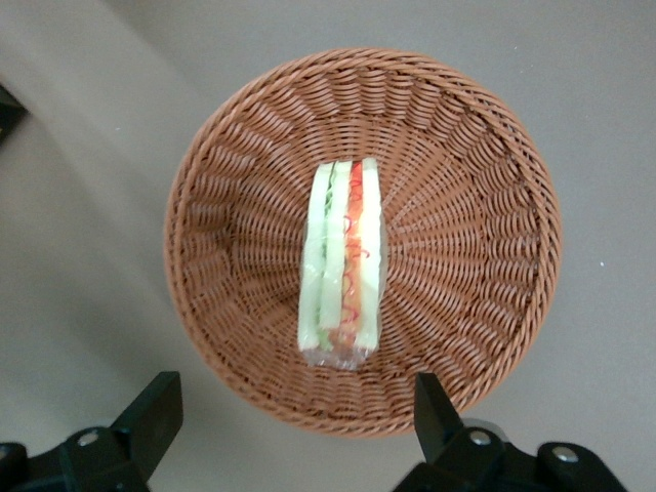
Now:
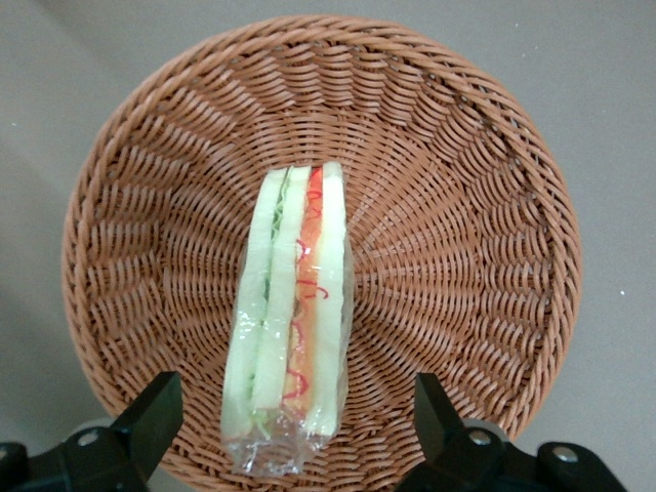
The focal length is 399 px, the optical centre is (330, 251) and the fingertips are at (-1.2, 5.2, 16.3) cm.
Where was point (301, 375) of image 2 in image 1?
[352, 308]
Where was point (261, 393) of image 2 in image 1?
[326, 319]
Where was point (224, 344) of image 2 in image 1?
[280, 302]
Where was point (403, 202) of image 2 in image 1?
[423, 189]
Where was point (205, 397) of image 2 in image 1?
[264, 344]
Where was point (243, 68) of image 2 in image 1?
[303, 86]
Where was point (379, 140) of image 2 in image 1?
[405, 141]
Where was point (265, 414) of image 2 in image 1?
[329, 333]
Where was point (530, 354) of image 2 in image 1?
[522, 307]
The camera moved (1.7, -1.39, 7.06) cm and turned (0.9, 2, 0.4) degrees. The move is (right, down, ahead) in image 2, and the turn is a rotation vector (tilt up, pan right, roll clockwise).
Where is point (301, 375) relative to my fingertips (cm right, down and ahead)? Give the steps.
Match in image 1: (352, 308)
Lens distortion: small
Corrected for the turn = (352, 308) rotated by (-0.9, -2, -0.4) degrees = (339, 314)
Shift in y = 314 - 375 = -61 px
Pixels from centre = 314 - 251 = 63 px
Depth = (focal length × move down - pixels from centre × move ahead) / shift = (399 × (-1.39) - 63 × 7.06) / (-61) = (-554.61 - 444.78) / (-61) = -999.39 / (-61) = 16.4 cm
Right of the camera = (x - centre x) × depth / focal length = (301 - 330) × 16.4 / 399 = -1.2 cm
Down from the camera = (y - centre y) × depth / focal length = (375 - 251) × 16.4 / 399 = 5.1 cm
From the fingertips = (right, down, depth) - fingertips = (-1.2, 5.1, 16.4) - (-1.2, 5.2, 16.3) = (0.0, -0.1, 0.1) cm
Between the fingers? yes
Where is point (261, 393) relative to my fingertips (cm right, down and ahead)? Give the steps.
Match in image 1: (326, 319)
Lens distortion: small
Corrected for the turn = (326, 319) rotated by (-0.9, -2, -0.4) degrees = (313, 326)
Shift in y = 326 - 393 = -67 px
Pixels from centre = 326 - 251 = 75 px
Depth = (focal length × move down - pixels from centre × move ahead) / shift = (399 × (-1.39) - 75 × 7.06) / (-67) = (-554.61 - 529.5) / (-67) = -1084.11 / (-67) = 16.2 cm
Right of the camera = (x - centre x) × depth / focal length = (261 - 330) × 16.2 / 399 = -2.8 cm
Down from the camera = (y - centre y) × depth / focal length = (393 - 251) × 16.2 / 399 = 5.8 cm
From the fingertips = (right, down, depth) - fingertips = (-2.8, 5.8, 16.2) - (-1.2, 5.2, 16.3) = (-1.6, 0.6, -0.1) cm
Between the fingers? yes
